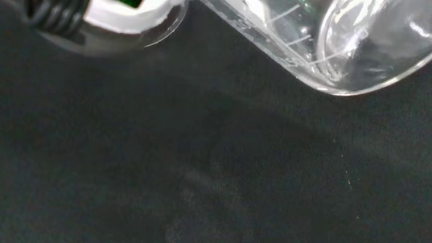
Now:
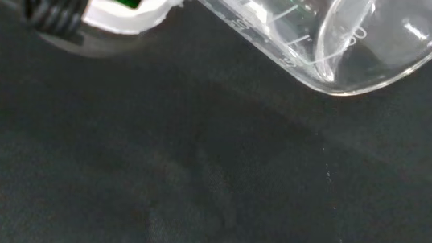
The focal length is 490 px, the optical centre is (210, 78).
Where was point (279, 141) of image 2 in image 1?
[295, 150]
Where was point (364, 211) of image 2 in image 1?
[390, 219]
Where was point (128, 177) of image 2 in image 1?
[143, 194]
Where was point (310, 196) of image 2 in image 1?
[331, 206]
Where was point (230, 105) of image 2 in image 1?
[242, 116]
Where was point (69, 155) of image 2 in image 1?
[85, 175]
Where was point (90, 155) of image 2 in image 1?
[105, 174]
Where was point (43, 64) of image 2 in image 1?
[58, 89]
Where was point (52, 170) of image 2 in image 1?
[70, 191]
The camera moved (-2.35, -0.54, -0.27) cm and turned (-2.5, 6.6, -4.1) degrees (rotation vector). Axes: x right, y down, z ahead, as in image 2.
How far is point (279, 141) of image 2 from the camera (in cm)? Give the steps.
Same point in image 1: (295, 150)
Lens distortion: small
Corrected for the turn = (295, 150) rotated by (2.5, -6.6, 4.1) degrees = (233, 131)
Disparity in x = 233 - 279 = -46 px
Pixels from centre = 233 - 210 = 23 px
Depth = (focal length * move right - pixels from centre * move ahead) / disparity = (490 * (-2.35) - 23 * (-0.27)) / (-46) = (-1151.5 - (-6.21)) / (-46) = -1145.29 / (-46) = 24.9 cm
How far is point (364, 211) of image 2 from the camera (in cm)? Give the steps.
Same point in image 1: (390, 219)
Lens distortion: small
Corrected for the turn = (390, 219) rotated by (2.5, -6.6, 4.1) degrees = (317, 202)
Disparity in x = 317 - 364 = -47 px
Pixels from centre = 317 - 210 = 107 px
Depth = (focal length * move right - pixels from centre * move ahead) / disparity = (490 * (-2.35) - 107 * (-0.27)) / (-47) = (-1151.5 - (-28.89)) / (-47) = -1122.61 / (-47) = 23.9 cm
